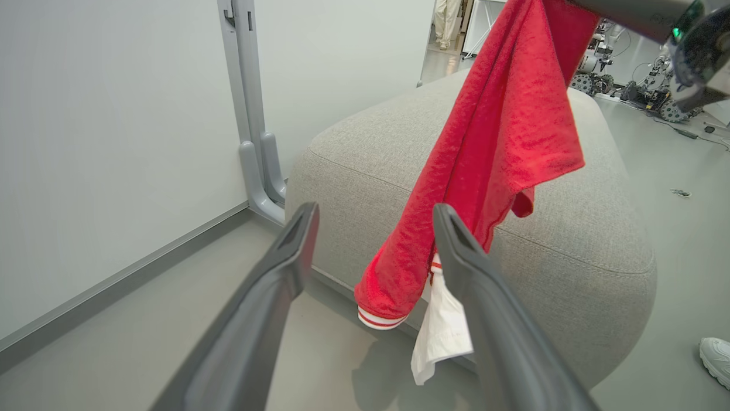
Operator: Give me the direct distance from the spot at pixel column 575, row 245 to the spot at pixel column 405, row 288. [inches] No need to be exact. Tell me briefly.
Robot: Around 9 inches.
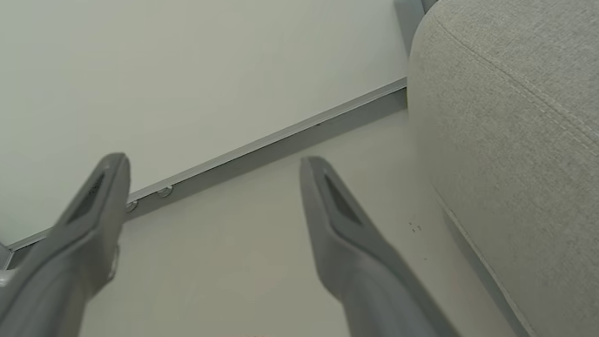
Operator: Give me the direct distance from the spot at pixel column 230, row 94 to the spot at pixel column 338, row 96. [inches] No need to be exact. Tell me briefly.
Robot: Around 8 inches.
